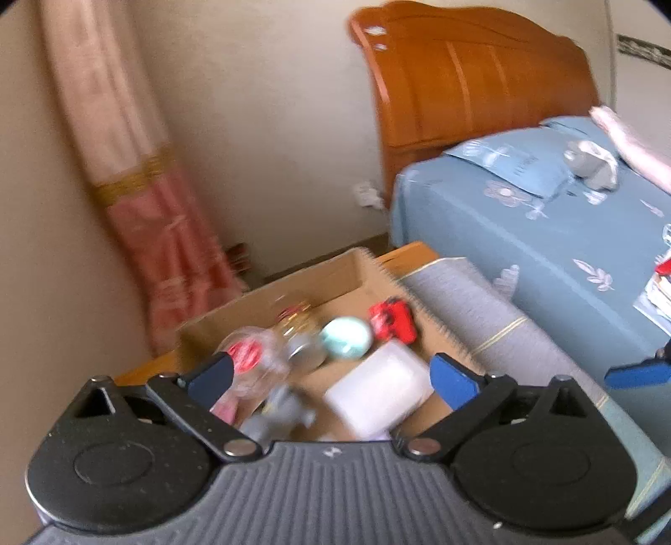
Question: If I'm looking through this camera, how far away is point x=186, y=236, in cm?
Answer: about 75.0 centimetres

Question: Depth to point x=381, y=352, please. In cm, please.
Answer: about 28.0 centimetres

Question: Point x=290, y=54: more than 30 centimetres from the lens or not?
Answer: yes

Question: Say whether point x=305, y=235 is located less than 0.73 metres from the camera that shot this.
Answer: no

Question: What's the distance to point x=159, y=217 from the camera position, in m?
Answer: about 0.684 metres

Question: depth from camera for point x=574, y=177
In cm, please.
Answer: about 78.8 centimetres

